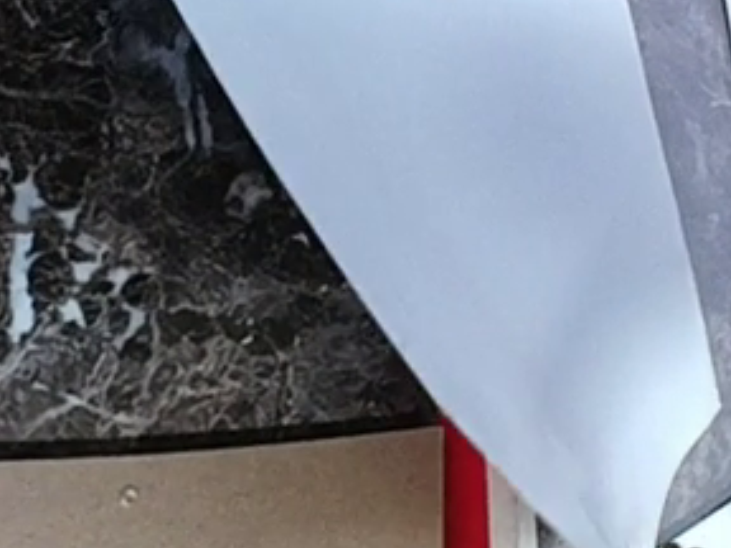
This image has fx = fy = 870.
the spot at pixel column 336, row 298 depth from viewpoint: 0.263 meters.
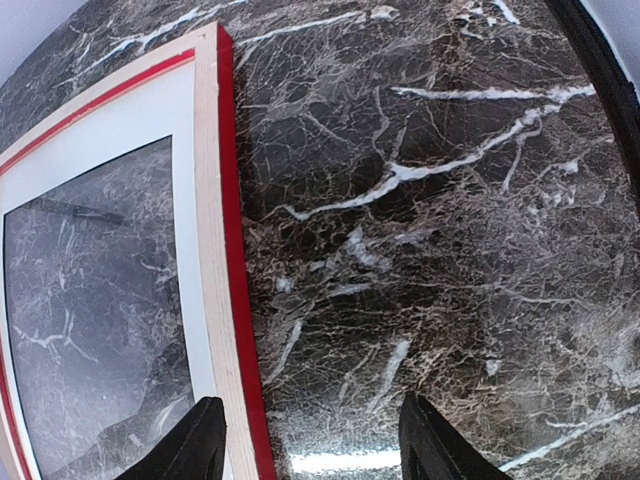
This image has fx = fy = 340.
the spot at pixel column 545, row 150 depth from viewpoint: 0.139 meters.
